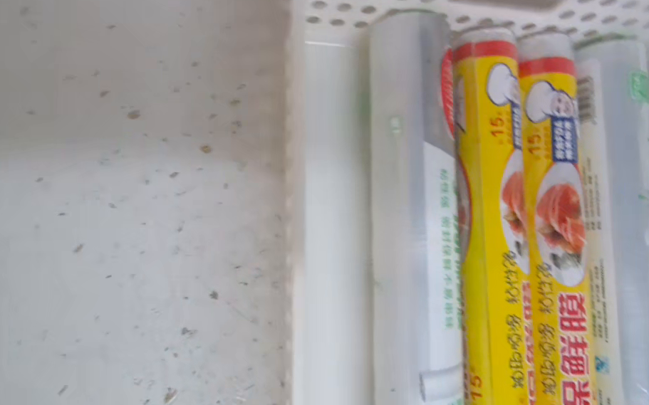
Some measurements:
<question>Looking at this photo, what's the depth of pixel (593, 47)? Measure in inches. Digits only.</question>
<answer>12.1</answer>
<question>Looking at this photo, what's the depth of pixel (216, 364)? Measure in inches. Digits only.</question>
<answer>10.6</answer>
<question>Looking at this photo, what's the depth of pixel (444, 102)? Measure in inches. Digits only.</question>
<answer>10.6</answer>
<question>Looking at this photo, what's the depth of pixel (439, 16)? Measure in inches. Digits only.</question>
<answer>10.8</answer>
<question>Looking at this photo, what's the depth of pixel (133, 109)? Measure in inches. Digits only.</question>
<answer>10.8</answer>
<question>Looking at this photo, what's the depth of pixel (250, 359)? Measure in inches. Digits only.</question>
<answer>10.8</answer>
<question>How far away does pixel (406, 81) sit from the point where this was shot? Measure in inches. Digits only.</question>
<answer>10.4</answer>
